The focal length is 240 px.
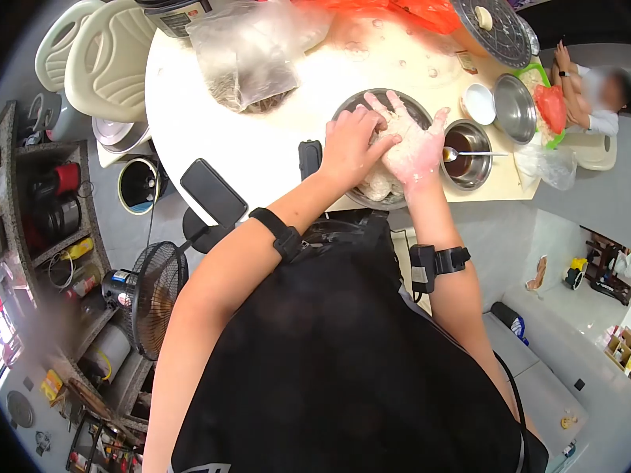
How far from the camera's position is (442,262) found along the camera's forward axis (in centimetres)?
32.1

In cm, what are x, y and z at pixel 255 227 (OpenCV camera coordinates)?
(-7.1, -1.0, 28.4)

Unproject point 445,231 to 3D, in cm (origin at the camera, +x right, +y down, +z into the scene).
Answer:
(19.1, -0.8, 31.9)

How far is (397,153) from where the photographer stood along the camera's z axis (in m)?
0.347

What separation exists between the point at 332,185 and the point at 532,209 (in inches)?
82.83

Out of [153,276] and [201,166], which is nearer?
[201,166]

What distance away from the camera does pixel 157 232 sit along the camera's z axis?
1170 millimetres

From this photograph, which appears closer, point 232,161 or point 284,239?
point 284,239

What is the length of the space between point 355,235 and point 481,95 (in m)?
0.494

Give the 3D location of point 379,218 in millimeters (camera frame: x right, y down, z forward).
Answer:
(123, -36, 456)

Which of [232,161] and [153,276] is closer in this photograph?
[232,161]

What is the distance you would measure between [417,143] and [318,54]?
0.326m

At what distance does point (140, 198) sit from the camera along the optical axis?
3.243 ft

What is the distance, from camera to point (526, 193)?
1.917 feet

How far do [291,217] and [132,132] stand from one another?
2.979 ft

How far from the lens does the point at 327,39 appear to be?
42.0cm

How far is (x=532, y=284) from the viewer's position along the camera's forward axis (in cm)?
160.9

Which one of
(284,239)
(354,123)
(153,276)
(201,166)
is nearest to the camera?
(284,239)

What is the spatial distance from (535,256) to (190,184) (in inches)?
101.90

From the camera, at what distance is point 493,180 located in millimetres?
572

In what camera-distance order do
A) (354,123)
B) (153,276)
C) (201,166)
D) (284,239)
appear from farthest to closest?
(153,276), (201,166), (354,123), (284,239)

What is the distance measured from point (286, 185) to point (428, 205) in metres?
0.303

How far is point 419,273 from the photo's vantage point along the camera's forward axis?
12.24 inches
